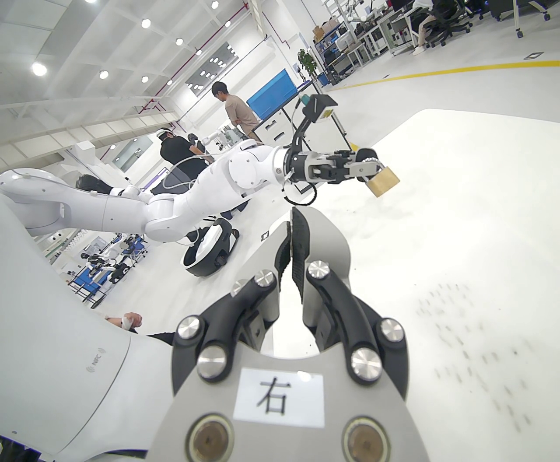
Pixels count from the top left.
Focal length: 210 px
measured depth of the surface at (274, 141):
6.7 ft
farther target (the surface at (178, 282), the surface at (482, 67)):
the surface at (178, 282)
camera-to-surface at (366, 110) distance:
10.3 ft
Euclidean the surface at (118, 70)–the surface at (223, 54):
9.0 ft
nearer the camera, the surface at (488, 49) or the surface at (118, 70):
the surface at (488, 49)
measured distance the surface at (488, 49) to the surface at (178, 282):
15.8 ft
